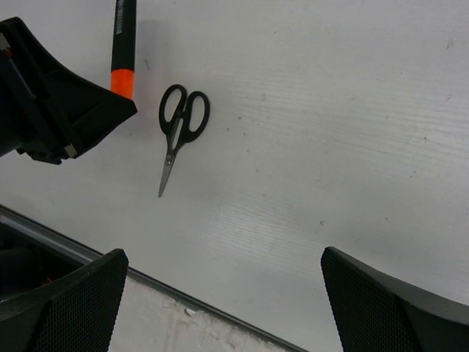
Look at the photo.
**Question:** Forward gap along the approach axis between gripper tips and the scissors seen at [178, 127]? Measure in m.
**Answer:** roughly 0.202m

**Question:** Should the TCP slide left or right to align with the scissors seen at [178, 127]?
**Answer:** left

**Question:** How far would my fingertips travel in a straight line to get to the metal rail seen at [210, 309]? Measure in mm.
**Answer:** roughly 208mm

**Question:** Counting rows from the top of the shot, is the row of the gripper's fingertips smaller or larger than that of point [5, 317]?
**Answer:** smaller

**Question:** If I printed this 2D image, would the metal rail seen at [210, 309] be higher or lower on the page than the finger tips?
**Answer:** lower

